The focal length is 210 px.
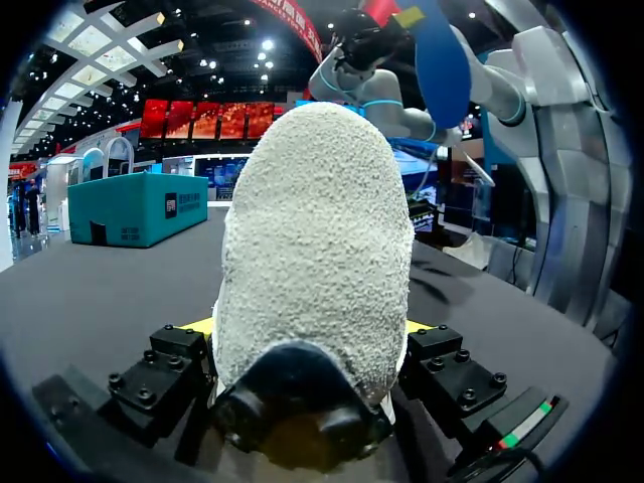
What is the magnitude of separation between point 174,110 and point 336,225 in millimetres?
6894

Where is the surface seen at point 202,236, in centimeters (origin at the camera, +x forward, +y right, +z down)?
(42.6, -24.5, -0.6)

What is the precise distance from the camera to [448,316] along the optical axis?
171 mm

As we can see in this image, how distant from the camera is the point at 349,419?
0.133ft

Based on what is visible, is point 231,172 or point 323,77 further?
point 231,172

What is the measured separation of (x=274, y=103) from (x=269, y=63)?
1402 millimetres

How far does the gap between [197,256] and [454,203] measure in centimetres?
539.6

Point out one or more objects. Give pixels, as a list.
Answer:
- insole [444, 60]

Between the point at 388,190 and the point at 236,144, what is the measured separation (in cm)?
629.6

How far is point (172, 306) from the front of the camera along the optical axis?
0.161 metres

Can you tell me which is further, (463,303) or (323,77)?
(323,77)

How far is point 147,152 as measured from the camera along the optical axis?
4.247 metres

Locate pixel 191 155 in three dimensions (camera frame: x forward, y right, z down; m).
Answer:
(4.861, -3.371, -2.333)

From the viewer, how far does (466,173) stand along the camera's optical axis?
150.70 inches

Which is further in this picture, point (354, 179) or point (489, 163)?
point (489, 163)

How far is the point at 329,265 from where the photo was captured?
0.190 feet

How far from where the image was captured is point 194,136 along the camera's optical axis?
477.0cm

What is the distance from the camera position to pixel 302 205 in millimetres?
60
